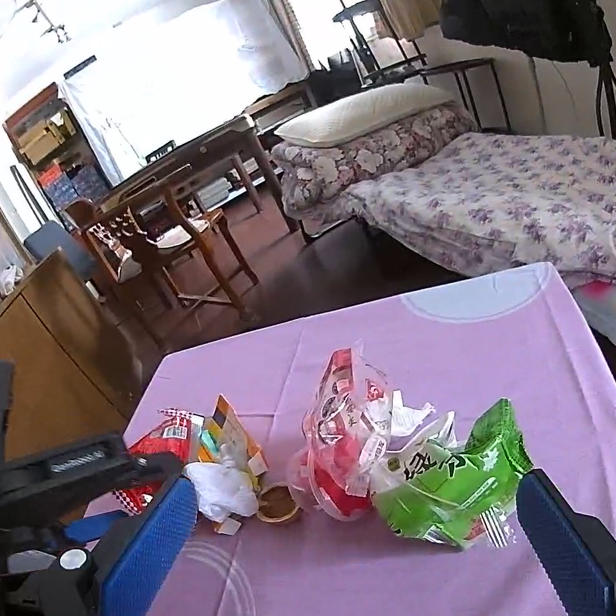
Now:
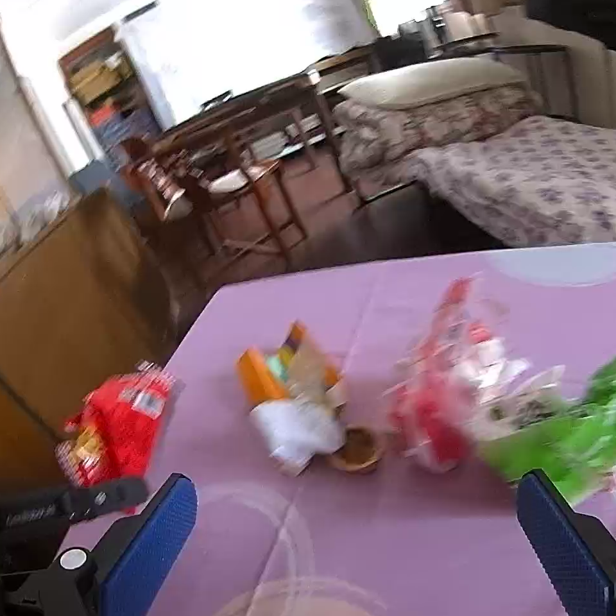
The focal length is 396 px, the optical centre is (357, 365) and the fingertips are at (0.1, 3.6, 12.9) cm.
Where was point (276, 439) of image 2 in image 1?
[203, 506]
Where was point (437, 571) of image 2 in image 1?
[356, 608]
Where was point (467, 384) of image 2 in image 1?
[359, 443]
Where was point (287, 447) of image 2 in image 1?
[214, 511]
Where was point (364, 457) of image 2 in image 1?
[287, 510]
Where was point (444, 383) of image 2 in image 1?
[337, 445]
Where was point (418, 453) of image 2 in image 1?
[324, 508]
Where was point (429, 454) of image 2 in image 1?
[333, 508]
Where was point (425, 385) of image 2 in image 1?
[319, 450]
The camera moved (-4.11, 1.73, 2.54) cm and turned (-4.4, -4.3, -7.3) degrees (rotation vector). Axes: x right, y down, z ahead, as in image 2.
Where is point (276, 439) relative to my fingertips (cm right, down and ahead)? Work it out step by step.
Same point in image 1: (203, 506)
Lens distortion: too large to triangulate
Estimated depth ≈ 20.5 cm
Right of the camera = (x − centre x) × depth ÷ focal length = (276 − 357) × 20.5 ÷ 396 = -4.2 cm
Down from the camera = (y − centre y) × depth ÷ focal length = (439 − 365) × 20.5 ÷ 396 = 3.8 cm
From the fingertips = (right, down, depth) − fingertips = (-4.2, 3.8, 20.5) − (0.1, 3.6, 12.9) = (-4.3, 0.2, 7.6) cm
Between the fingers? no
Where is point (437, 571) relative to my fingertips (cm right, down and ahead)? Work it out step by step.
Same point in image 1: (356, 608)
Lens distortion: too large to triangulate
Estimated depth ≈ 17.4 cm
Right of the camera ≈ 4.0 cm
Down from the camera ≈ 10.2 cm
From the fingertips = (right, down, depth) − fingertips = (4.0, 10.2, 17.4) − (0.1, 3.6, 12.9) = (3.9, 6.6, 4.5) cm
Between the fingers? no
